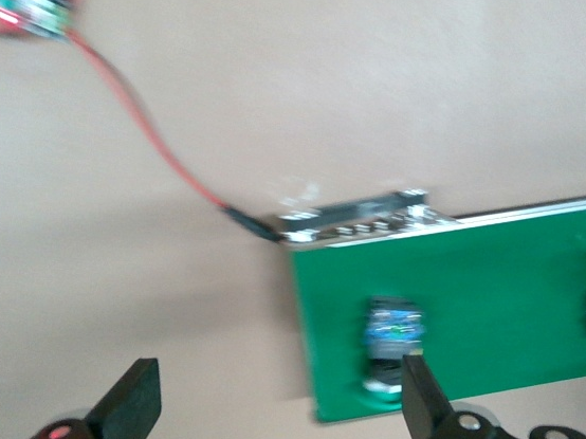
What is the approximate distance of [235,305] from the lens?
39.1cm

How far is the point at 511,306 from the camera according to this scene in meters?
0.33

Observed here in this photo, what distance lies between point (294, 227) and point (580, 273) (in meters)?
0.24

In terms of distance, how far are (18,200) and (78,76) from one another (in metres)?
0.12

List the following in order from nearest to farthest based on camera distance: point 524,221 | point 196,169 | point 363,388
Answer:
point 524,221 → point 363,388 → point 196,169

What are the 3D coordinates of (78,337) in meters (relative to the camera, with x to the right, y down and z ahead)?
(-0.199, 0.110, 0.390)

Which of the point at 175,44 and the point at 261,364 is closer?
the point at 175,44

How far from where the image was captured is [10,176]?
357 mm

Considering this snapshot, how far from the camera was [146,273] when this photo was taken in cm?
38.0

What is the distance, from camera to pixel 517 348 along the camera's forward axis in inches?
13.09

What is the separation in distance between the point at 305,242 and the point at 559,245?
204mm

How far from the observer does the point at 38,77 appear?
0.34 meters

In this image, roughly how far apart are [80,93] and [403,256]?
29.8 cm

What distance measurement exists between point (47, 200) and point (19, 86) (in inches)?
3.80

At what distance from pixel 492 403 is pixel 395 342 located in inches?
7.58

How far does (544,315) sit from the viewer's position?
1.078 ft

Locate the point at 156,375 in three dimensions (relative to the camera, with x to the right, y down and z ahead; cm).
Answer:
(-5.0, 5.7, 15.2)

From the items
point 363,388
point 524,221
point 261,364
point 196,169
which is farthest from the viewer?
point 261,364

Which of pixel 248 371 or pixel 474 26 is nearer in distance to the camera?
pixel 474 26

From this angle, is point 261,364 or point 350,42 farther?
point 261,364

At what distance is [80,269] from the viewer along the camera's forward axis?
1.236ft

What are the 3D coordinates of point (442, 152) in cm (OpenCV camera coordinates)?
(13.8, -6.1, 37.0)

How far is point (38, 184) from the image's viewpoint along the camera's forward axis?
14.17 inches
